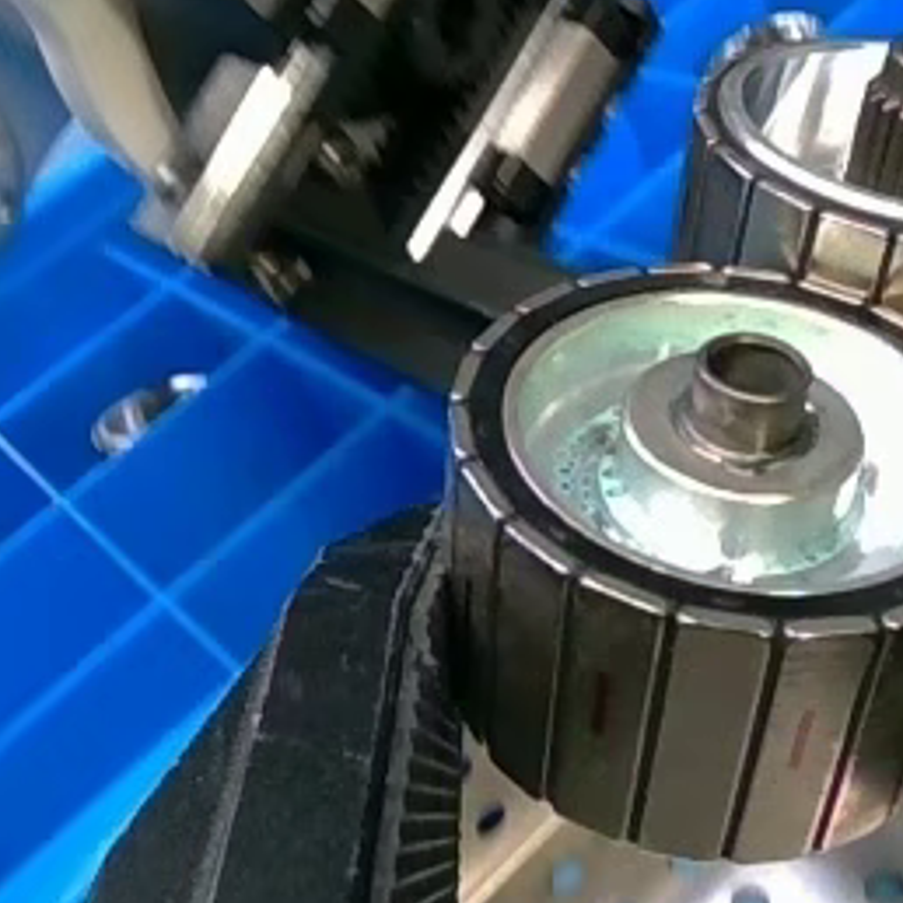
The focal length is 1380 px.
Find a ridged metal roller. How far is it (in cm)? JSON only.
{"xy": [743, 505], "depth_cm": 7.8}
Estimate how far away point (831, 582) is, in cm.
7.6
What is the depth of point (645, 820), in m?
0.084
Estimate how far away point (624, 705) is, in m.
0.078
